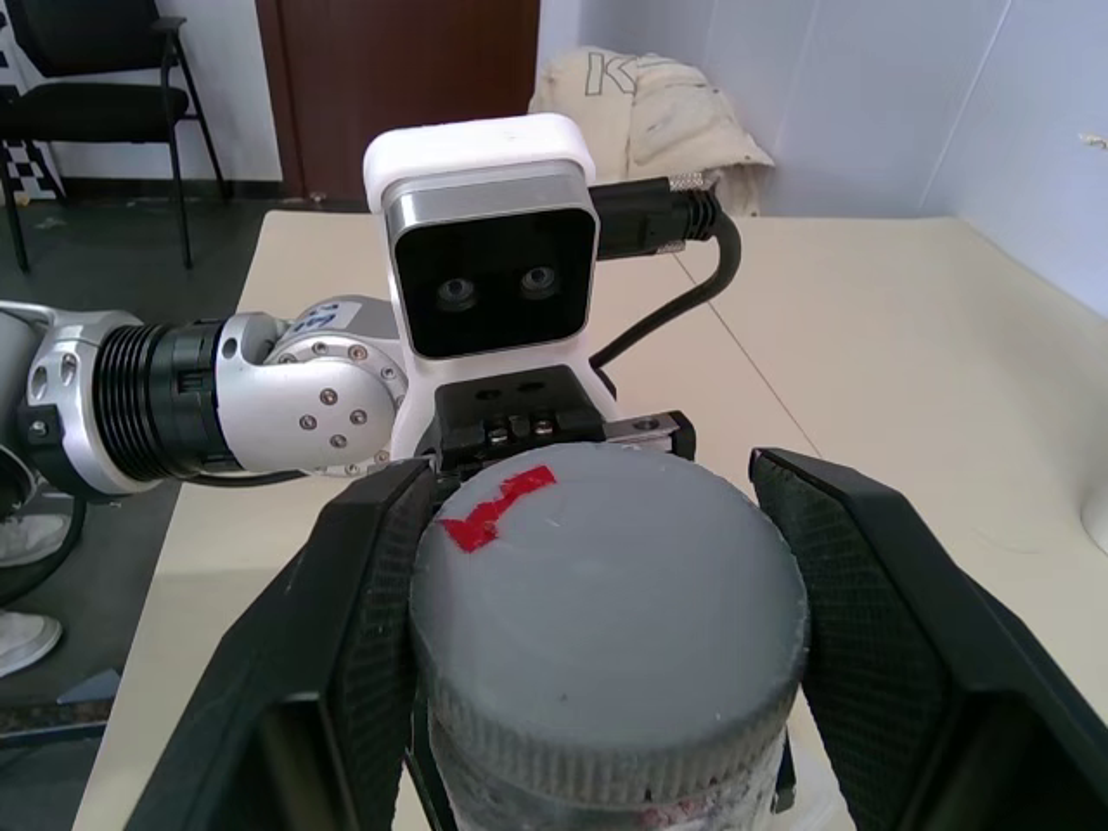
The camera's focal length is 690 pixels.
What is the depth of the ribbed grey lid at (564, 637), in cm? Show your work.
Actual size ≈ 4.3 cm
Edges: (414, 637), (807, 637)
Size in pixels = 807 − 414 = 393 px
Depth = focal length × actual size / size in pixels = 690 × 4.3 / 393 = 7.5 cm
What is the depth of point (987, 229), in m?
0.822
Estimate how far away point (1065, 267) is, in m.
0.728
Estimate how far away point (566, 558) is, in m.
0.081
